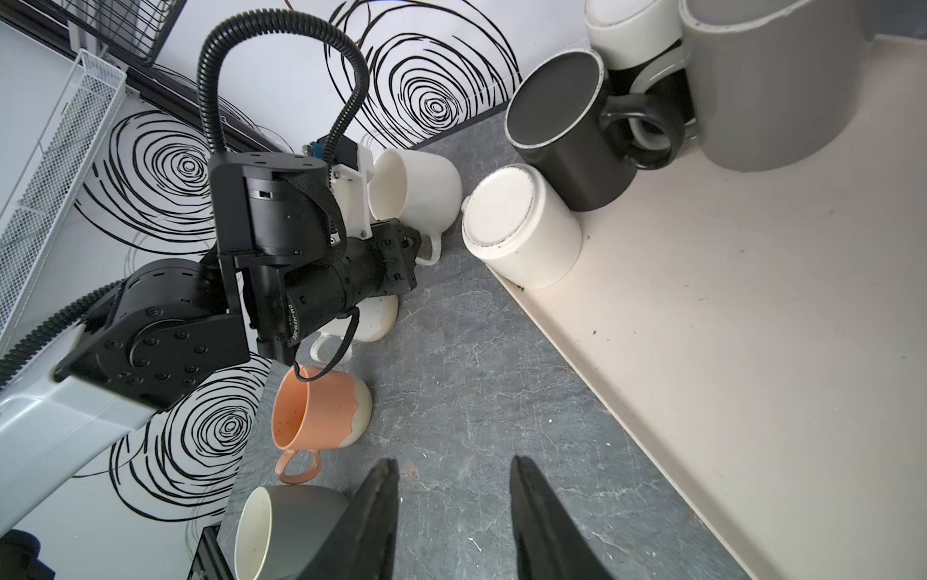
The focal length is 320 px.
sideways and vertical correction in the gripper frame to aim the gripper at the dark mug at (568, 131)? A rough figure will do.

Right: 0.08 m and up: 0.08 m.

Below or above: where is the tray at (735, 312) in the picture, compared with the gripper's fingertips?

Above.

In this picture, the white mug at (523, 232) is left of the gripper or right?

Right.

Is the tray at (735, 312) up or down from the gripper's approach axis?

Down.

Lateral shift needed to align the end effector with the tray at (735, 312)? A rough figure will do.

Right: 0.19 m.

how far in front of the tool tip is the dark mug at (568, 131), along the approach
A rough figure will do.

0.19 m.

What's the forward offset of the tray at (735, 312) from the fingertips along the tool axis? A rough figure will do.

0.12 m.

